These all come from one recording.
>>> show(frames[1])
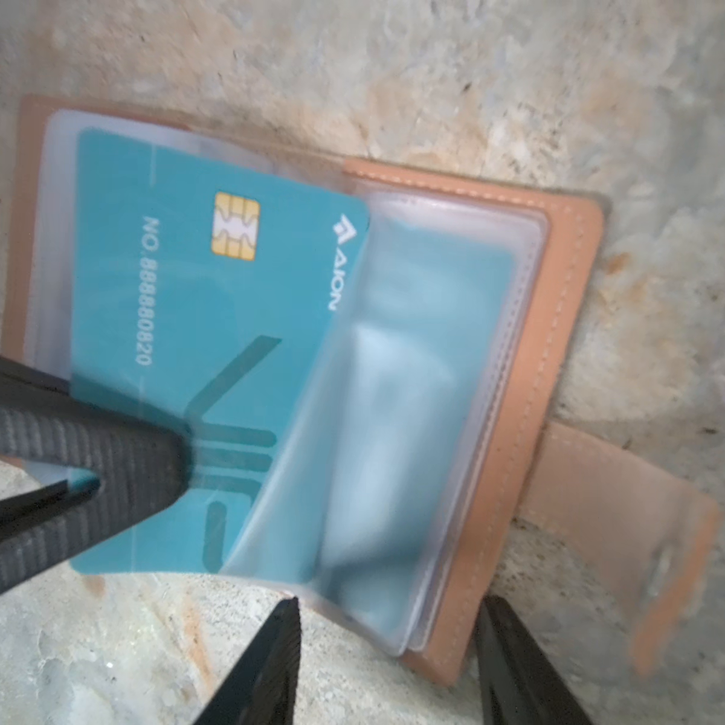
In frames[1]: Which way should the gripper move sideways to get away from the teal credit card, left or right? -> right
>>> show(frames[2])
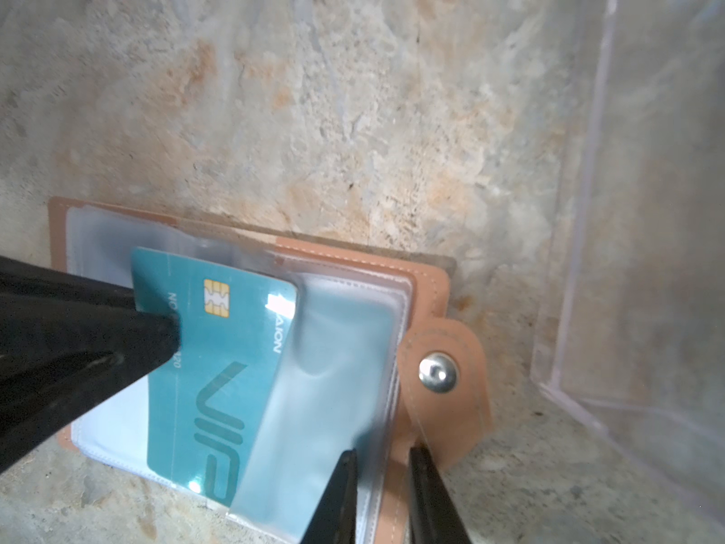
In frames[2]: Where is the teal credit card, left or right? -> left
